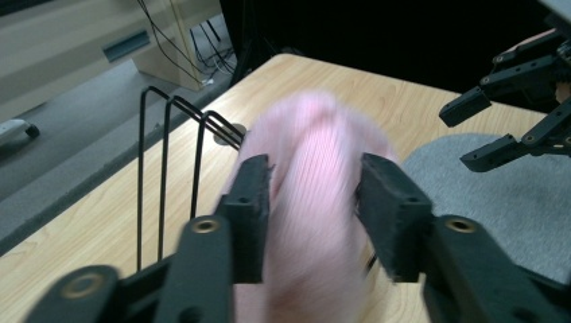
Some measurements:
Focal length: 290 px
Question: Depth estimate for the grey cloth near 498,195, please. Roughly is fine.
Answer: 31 cm

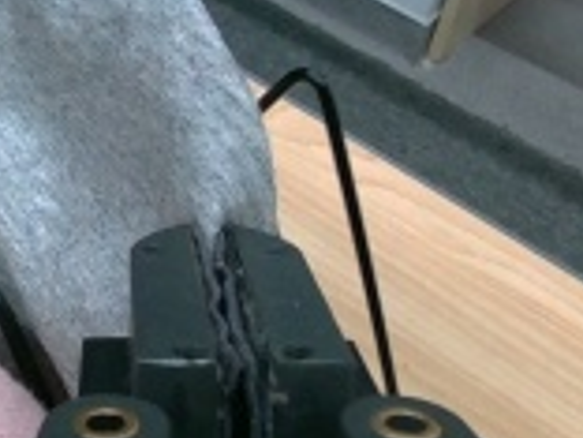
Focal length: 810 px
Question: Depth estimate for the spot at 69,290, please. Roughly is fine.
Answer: 14 cm

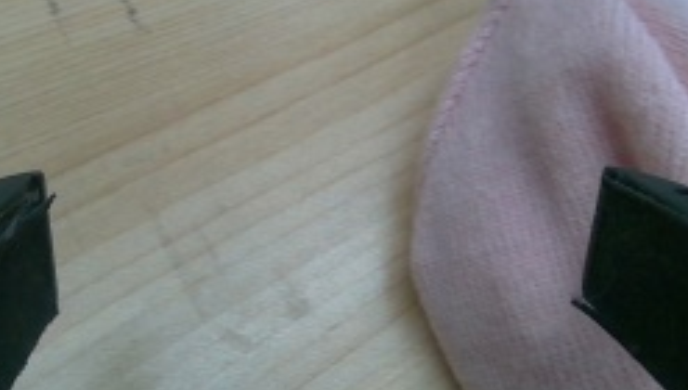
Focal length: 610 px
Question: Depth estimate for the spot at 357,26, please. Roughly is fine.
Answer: 18 cm

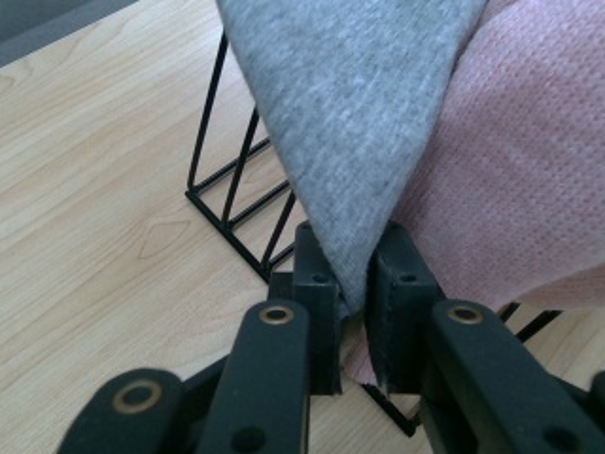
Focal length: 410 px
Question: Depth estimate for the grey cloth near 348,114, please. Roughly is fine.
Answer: 7 cm

